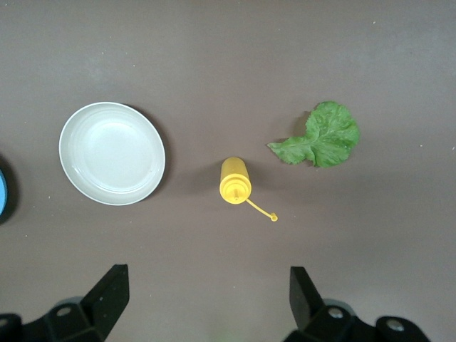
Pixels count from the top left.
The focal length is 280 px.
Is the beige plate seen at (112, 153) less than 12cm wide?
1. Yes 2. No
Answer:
2. No
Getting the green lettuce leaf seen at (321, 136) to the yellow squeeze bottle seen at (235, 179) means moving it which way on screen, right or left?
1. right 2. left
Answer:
2. left
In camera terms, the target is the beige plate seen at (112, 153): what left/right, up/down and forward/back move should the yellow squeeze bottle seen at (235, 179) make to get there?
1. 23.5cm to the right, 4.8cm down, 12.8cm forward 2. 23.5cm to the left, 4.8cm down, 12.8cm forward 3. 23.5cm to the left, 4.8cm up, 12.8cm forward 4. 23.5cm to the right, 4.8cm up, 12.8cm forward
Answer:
3. 23.5cm to the left, 4.8cm up, 12.8cm forward
